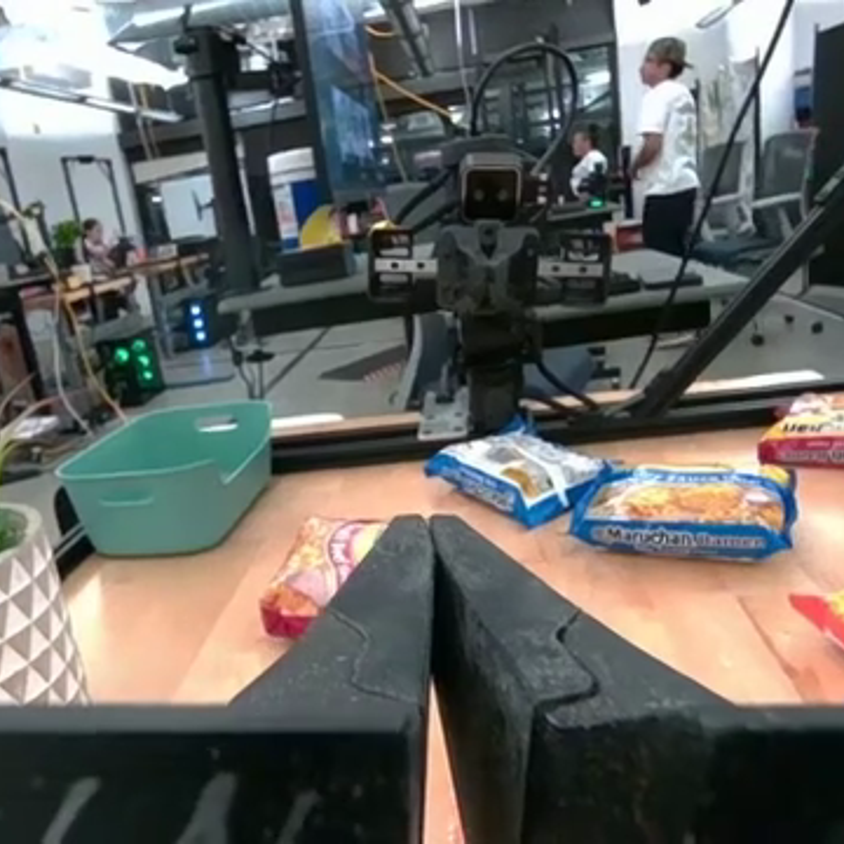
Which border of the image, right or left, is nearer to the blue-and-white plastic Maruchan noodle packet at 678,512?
right
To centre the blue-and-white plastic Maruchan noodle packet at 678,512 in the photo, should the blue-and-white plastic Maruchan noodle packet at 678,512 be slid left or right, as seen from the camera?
left
